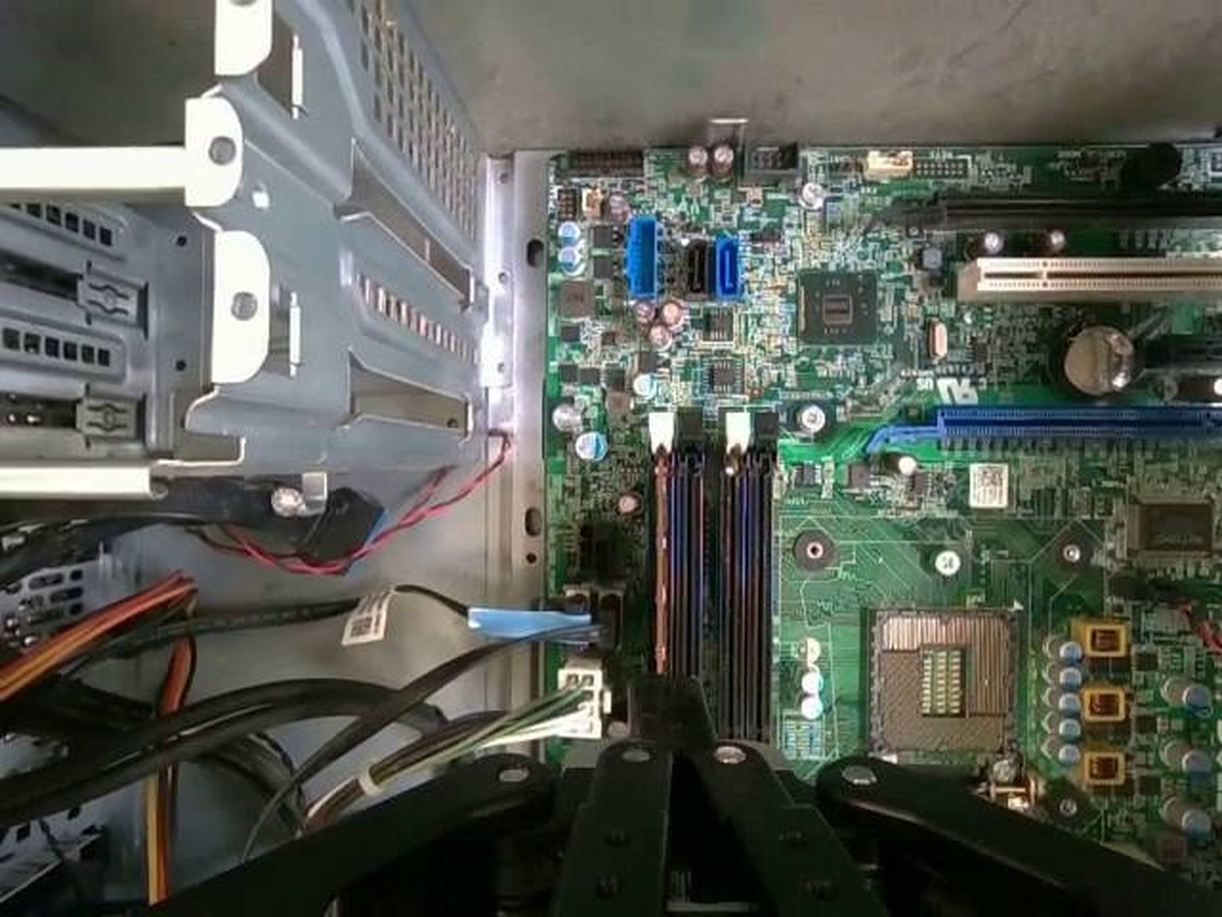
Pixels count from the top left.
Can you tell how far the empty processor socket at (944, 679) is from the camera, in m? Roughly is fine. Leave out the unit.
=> 0.22
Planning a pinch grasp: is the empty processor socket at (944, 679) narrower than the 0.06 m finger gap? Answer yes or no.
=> yes
